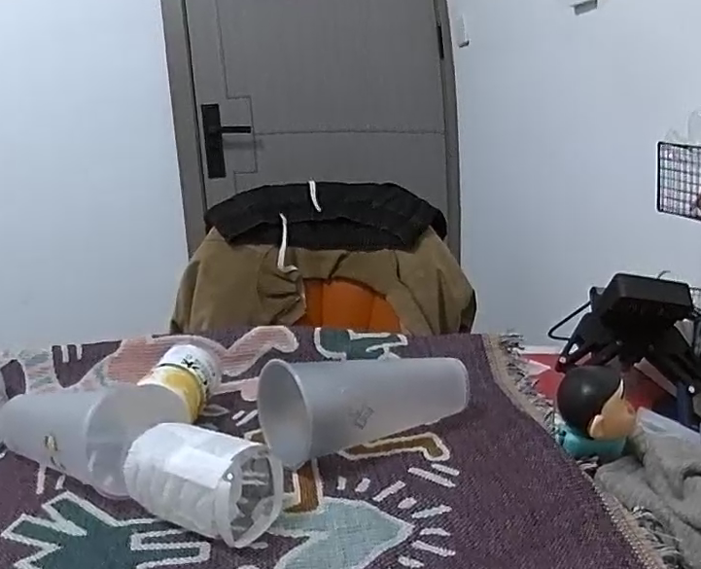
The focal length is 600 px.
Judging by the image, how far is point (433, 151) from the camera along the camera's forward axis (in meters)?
1.948

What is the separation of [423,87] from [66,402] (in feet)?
5.630

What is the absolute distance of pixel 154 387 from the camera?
45.8 centimetres

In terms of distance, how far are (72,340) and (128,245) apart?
1.272 ft

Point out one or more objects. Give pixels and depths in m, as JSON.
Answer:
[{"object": "grey cloth", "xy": [687, 500], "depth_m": 0.373}, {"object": "wrapped cup", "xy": [201, 485], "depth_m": 0.343}, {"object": "figurine", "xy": [595, 403], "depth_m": 0.445}, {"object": "big frosted cup", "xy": [362, 403], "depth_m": 0.461}]

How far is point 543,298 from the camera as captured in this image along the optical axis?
1441 mm

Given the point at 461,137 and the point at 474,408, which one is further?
the point at 461,137

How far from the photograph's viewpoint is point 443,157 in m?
1.957

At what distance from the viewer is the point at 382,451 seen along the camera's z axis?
0.488 metres

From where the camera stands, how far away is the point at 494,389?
0.610 meters

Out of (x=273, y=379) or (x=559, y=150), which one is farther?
(x=559, y=150)

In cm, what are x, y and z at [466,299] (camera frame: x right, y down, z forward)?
(23.2, 2.2, 119.2)

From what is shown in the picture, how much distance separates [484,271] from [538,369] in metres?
1.146

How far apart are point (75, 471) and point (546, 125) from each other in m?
1.269

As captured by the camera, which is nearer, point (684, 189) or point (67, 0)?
point (684, 189)

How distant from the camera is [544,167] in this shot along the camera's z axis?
1372 mm

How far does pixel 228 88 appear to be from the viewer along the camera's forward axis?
5.854 ft

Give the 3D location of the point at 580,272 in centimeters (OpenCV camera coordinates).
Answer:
(50.5, -4.9, 125.1)
